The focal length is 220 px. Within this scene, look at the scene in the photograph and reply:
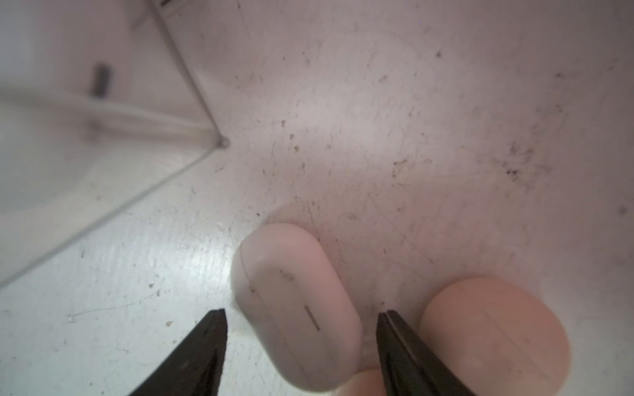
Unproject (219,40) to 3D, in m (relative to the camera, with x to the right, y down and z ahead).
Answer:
(-0.036, -0.060, 0.091)

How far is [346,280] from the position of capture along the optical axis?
0.10 m

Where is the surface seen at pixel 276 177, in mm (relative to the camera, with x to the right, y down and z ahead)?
(-13, -8, 97)

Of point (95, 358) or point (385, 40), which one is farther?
point (95, 358)

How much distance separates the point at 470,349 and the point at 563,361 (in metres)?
0.03

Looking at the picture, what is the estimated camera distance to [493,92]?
0.09m

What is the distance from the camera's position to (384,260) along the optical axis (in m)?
0.10

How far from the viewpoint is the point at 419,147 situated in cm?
9.1

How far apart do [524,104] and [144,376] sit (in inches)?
8.36

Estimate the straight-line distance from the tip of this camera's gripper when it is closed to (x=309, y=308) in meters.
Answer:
0.02

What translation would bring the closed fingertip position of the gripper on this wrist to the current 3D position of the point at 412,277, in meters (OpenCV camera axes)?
(0.047, -0.018, 0.003)

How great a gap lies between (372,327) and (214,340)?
69 millimetres

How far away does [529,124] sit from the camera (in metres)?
0.09

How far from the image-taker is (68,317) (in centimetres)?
11.7

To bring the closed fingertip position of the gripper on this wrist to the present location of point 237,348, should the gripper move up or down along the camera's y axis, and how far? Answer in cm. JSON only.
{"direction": "down", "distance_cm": 2.0}

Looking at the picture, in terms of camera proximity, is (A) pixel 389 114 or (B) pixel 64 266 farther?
(B) pixel 64 266

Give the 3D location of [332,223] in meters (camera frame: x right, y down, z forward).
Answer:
(0.011, 0.011, 0.098)

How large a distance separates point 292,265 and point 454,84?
0.296 feet

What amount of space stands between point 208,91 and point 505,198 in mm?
130

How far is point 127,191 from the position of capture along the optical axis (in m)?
0.10

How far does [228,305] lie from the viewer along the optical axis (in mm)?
108

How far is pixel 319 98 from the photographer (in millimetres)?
91

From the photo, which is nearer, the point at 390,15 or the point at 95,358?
the point at 390,15

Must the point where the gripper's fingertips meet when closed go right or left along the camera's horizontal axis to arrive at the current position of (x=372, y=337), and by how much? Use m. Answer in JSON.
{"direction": "right", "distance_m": 0.030}

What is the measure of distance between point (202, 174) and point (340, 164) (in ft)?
0.20
